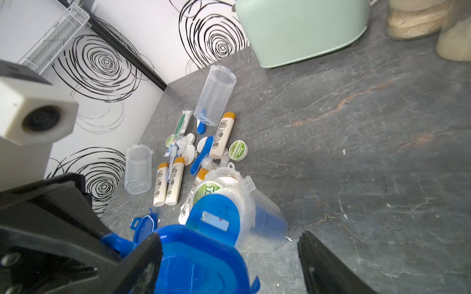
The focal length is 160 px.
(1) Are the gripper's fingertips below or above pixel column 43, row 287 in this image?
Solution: above
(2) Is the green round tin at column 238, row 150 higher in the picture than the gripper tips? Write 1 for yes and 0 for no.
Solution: 1
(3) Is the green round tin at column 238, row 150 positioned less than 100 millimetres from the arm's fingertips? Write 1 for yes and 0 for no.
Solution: 0
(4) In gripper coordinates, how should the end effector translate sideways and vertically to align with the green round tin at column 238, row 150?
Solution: 14 millimetres right / 84 millimetres down
